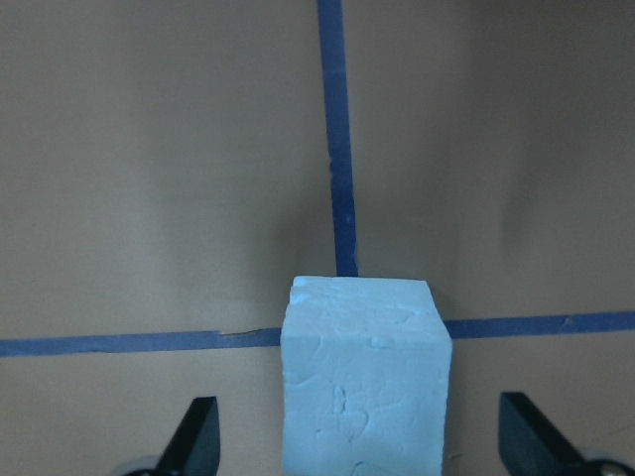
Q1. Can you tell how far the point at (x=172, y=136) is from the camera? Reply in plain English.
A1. From where the picture was taken, the point at (x=172, y=136) is about 21.0 cm away.

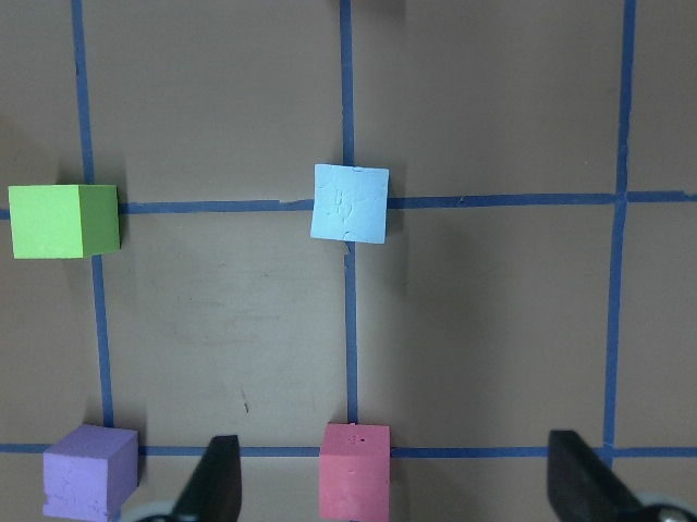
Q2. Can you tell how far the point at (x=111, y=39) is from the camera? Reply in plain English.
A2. From where the picture was taken, the point at (x=111, y=39) is about 44.7 cm away.

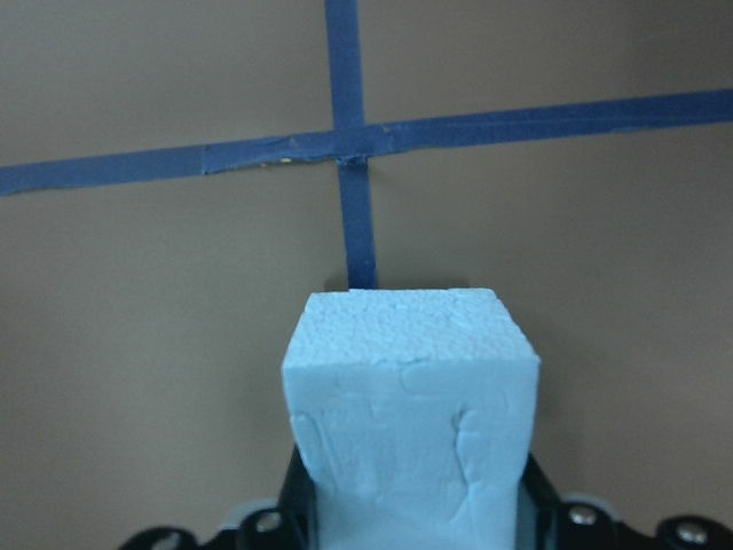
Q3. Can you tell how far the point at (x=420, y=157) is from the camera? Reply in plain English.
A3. From where the picture was taken, the point at (x=420, y=157) is about 17.3 cm away.

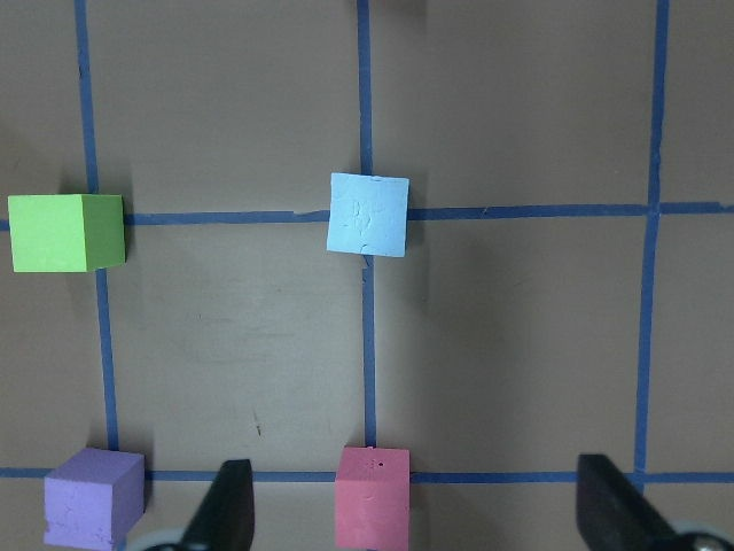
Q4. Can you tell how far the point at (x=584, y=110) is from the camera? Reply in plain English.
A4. From where the picture was taken, the point at (x=584, y=110) is about 43.6 cm away.

